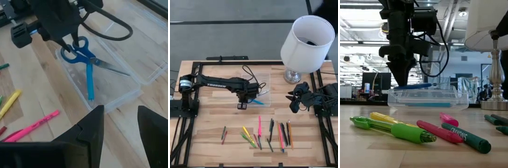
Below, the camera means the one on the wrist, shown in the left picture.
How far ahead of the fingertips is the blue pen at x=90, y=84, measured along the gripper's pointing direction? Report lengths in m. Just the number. 0.24
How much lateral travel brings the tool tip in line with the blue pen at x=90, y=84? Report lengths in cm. left by 5
